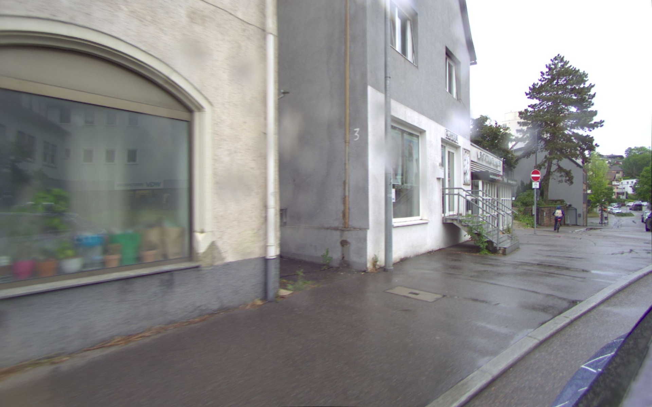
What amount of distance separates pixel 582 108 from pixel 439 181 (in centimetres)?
3690

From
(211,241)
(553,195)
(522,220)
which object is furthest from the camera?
(553,195)

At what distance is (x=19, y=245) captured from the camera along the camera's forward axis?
3054 millimetres

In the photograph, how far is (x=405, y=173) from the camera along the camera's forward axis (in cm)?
866

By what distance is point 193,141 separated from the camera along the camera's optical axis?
410 centimetres

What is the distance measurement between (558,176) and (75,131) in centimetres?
5083

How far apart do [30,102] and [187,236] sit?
6.53 feet

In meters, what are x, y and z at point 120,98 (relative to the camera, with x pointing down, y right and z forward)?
(-1.01, -2.08, 3.49)

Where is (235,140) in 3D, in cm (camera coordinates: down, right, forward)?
(-75, -113, 439)

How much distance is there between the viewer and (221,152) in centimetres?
427

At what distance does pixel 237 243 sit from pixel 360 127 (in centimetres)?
367

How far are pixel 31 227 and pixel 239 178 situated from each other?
2122mm

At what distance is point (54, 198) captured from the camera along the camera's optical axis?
10.5 ft

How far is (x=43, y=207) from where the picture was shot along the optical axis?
3.33 meters

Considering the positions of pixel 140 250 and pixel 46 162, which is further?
pixel 140 250

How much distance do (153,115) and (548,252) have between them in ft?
33.1

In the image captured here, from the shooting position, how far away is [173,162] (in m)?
4.24

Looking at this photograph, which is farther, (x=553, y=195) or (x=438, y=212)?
(x=553, y=195)

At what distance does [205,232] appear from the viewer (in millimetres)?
4077

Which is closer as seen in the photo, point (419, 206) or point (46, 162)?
point (46, 162)

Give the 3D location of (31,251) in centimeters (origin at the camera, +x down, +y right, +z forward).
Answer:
(46, -266, 309)

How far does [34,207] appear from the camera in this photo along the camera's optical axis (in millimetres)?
3139

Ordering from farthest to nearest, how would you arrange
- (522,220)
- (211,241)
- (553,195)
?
(553,195) → (522,220) → (211,241)
